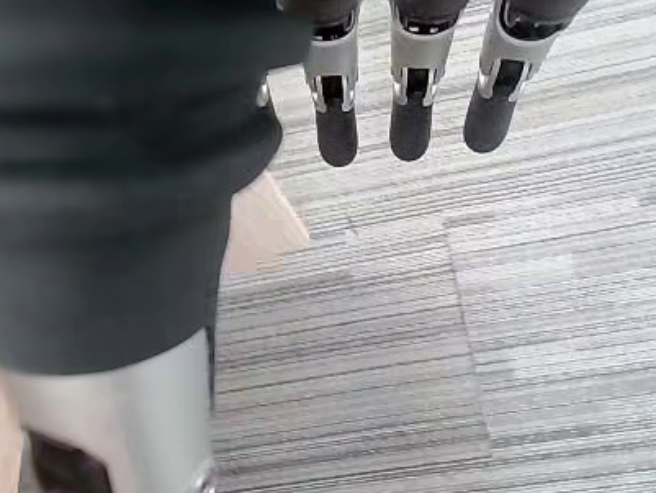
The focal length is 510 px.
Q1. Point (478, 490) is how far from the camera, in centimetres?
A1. 49.7 cm, roughly.

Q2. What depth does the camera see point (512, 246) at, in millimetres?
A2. The depth is 591 mm.

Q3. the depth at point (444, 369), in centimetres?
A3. 54.7 cm.

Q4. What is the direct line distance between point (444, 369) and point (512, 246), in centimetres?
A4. Roughly 16.1 cm.

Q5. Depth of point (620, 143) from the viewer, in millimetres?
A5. About 623 mm from the camera.

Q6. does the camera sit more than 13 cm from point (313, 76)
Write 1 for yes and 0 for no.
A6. 1

